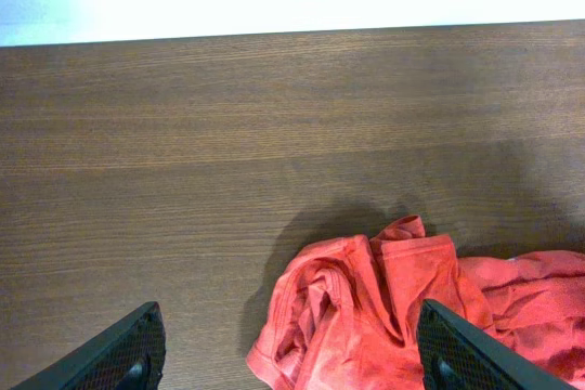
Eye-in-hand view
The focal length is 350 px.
Is the orange-red cloth at (550, 301) located at the right of the gripper, in this picture? Yes or no?
Yes
gripper pushed 4 in where it points... still short of the orange-red cloth at (550, 301)? Yes or no?
Yes
